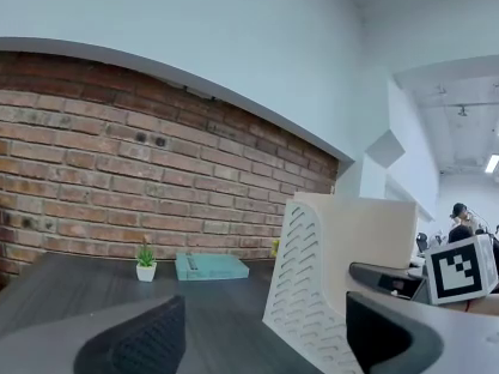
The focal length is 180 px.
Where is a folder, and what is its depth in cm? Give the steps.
Location: (212, 264)
Edges: (176, 266), (247, 266)
Size in pixels = 247 - 176 = 71 px
Real size ≈ 25.4 cm
Distance from the camera = focal length * real size / size in pixels = 180 * 25.4 / 71 = 64.4 cm
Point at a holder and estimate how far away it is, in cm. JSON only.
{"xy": [314, 277], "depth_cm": 31.9}
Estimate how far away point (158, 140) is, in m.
0.569
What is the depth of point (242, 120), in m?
0.756
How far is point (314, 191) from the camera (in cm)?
109.6
